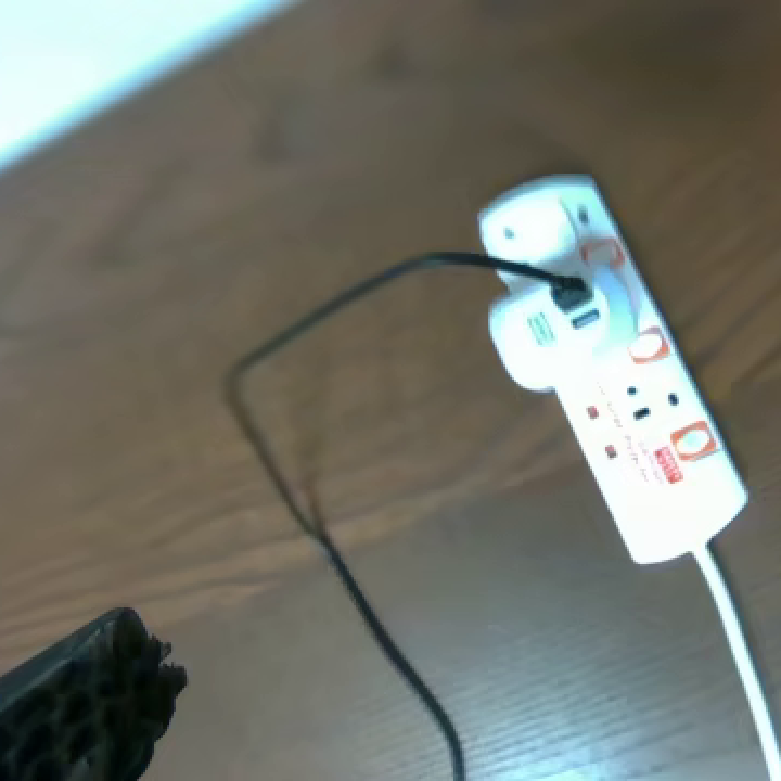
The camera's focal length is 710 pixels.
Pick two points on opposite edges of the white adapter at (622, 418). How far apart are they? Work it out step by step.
Real span ≈ 21.2 cm
Endpoints: (508, 193), (691, 552)
Apparent span = √((691 - 508)² + (552 - 193)²) = 403 px
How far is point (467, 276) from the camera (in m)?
0.417
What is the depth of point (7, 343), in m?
0.487
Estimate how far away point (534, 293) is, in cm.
34.8
